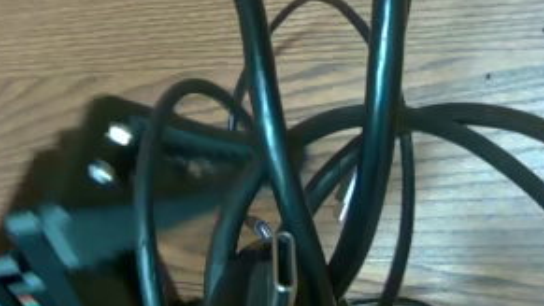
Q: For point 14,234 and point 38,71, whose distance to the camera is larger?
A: point 38,71
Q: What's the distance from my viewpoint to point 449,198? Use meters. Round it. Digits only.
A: 0.34
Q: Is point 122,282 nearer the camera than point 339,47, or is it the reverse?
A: point 122,282
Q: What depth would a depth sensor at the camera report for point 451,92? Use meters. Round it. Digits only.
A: 0.35
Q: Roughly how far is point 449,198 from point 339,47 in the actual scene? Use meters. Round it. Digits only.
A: 0.11
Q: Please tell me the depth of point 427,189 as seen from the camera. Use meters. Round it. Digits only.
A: 0.35
